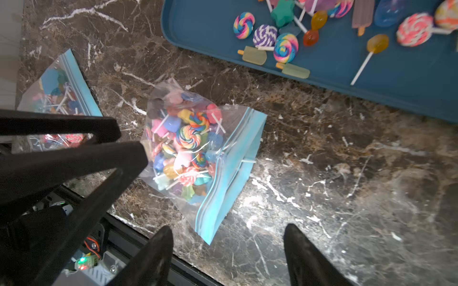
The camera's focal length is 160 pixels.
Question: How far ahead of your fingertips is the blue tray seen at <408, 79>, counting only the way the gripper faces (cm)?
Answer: 9.3 cm

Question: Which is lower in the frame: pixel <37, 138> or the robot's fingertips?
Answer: the robot's fingertips

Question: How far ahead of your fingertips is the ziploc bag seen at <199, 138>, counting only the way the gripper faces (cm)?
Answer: 11.3 cm

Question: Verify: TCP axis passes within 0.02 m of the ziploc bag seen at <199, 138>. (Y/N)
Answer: N

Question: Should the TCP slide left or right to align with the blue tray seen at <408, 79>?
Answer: right

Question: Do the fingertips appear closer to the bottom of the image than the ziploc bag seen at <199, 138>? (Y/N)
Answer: Y

